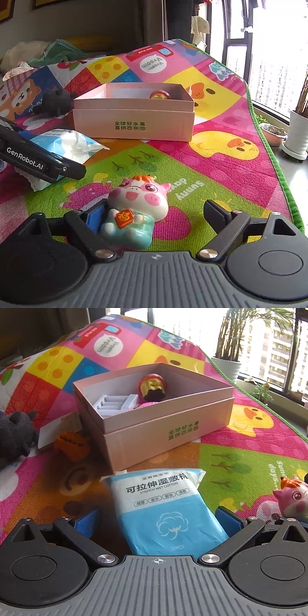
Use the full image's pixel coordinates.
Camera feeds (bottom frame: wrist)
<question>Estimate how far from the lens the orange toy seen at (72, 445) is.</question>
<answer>20.7 centimetres</answer>
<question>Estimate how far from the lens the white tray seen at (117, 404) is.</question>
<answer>30.9 centimetres</answer>
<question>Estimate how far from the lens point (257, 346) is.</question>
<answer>136.4 centimetres</answer>
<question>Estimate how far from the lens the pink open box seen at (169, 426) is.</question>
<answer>20.0 centimetres</answer>
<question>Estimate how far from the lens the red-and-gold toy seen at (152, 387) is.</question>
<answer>30.1 centimetres</answer>
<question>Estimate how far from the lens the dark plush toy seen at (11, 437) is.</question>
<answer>19.7 centimetres</answer>
